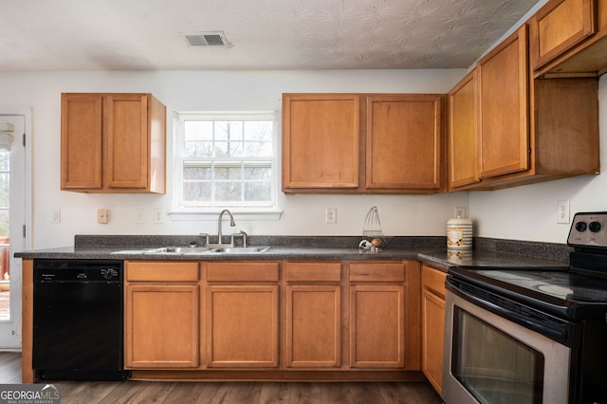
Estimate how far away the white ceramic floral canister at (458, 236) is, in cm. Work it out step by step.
Opposite edges: (459, 217), (459, 250)
True size ≈ 24.8 cm
Size in the image = 250 - 217 = 33 px
Focal length ≈ 350 px
Depth = focal length · true size / size in the image = 350 · 24.8 / 33 = 263.0 cm
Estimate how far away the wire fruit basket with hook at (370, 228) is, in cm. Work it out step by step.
Opposite edges: (376, 206), (367, 249)
True size ≈ 37.7 cm
Size in the image = √((376 - 367)² + (249 - 206)²) = 44 px
Depth = focal length · true size / size in the image = 350 · 37.7 / 44 = 299.9 cm
